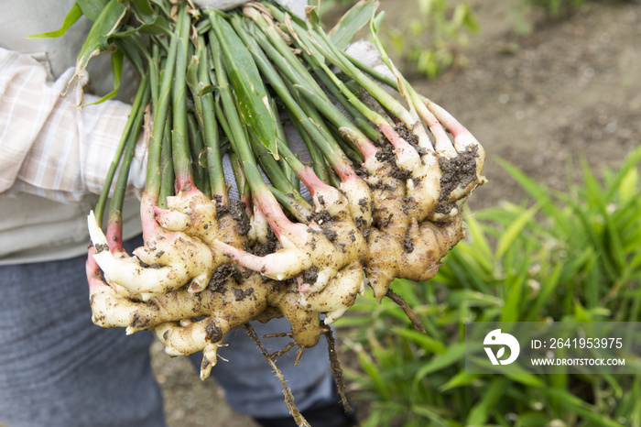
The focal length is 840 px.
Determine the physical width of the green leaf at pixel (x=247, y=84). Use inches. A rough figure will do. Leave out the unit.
1
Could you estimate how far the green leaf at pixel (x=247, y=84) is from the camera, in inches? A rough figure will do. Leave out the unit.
25
